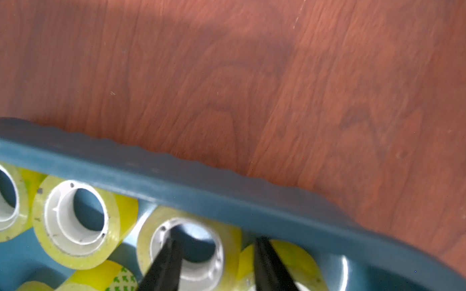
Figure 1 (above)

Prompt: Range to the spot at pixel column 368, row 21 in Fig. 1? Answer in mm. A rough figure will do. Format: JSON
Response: {"estimate_mm": 103}

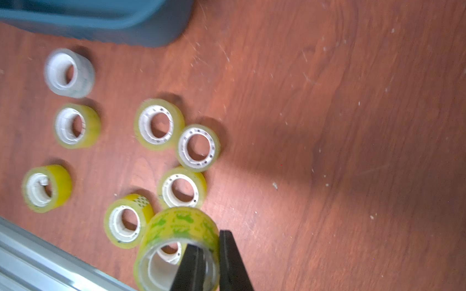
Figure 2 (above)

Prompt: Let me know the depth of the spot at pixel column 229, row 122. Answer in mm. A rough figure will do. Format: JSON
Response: {"estimate_mm": 186}

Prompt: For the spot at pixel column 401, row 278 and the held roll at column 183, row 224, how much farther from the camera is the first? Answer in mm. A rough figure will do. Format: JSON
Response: {"estimate_mm": 103}

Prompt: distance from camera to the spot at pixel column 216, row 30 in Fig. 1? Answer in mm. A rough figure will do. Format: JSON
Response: {"estimate_mm": 108}

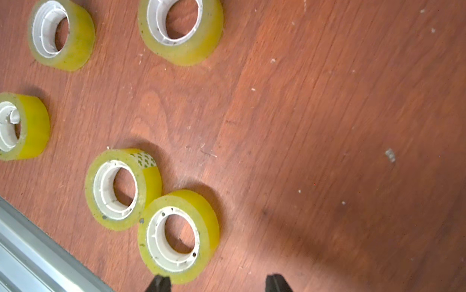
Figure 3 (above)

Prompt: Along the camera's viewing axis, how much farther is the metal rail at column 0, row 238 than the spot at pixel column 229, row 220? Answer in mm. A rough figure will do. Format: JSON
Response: {"estimate_mm": 61}

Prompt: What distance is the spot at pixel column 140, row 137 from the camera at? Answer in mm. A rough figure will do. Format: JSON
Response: {"estimate_mm": 168}

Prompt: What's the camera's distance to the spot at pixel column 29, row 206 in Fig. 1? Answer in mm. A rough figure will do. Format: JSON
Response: {"estimate_mm": 113}

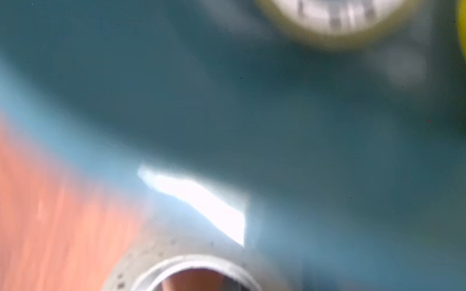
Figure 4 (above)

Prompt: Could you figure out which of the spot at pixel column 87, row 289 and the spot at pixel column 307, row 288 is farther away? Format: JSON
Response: {"estimate": "spot at pixel column 87, row 289"}

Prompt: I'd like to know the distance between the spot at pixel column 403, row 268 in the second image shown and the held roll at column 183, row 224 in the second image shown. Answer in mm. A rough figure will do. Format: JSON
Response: {"estimate_mm": 211}

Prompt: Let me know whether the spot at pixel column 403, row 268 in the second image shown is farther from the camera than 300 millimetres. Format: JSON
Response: {"estimate": false}

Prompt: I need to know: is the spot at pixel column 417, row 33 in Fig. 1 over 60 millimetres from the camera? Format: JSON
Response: {"estimate": true}

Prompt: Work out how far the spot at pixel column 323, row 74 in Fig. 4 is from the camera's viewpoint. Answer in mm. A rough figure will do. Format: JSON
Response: {"estimate_mm": 94}

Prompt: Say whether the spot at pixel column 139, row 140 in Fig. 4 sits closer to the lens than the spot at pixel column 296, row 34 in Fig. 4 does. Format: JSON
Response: {"estimate": true}

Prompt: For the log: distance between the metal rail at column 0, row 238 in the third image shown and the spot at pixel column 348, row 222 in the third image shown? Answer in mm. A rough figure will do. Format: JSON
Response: {"estimate_mm": 279}

